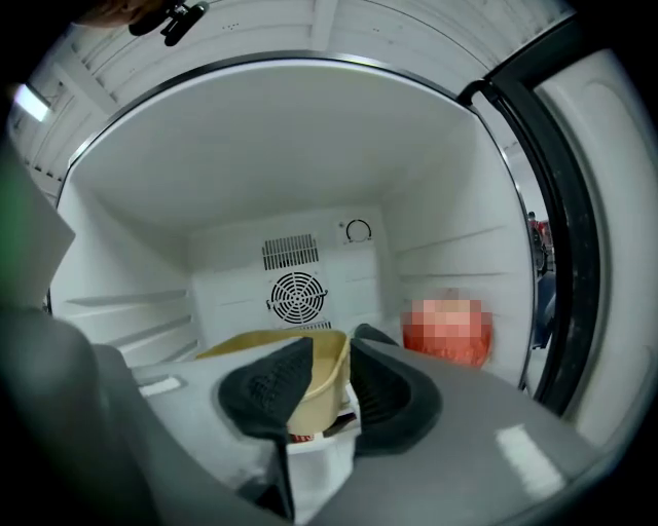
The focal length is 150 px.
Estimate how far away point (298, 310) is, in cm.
23.6
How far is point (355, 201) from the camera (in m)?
0.250
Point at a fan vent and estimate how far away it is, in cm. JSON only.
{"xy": [293, 295], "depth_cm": 23.8}
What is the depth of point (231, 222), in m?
0.225
